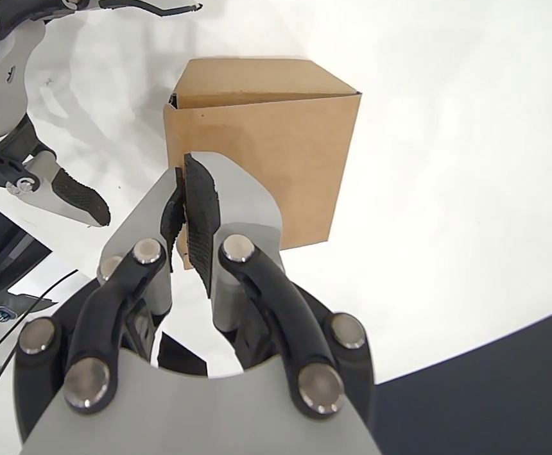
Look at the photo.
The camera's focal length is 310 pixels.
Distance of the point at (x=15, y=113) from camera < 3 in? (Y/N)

N

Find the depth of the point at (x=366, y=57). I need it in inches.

7.8 in.

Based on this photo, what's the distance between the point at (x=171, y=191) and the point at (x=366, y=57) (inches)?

Close to 6.4 in.

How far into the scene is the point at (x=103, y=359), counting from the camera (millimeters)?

59 mm from the camera.

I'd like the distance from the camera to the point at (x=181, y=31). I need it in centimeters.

The depth is 16.7 cm.

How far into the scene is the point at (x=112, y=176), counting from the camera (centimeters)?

It's about 22.3 cm away.

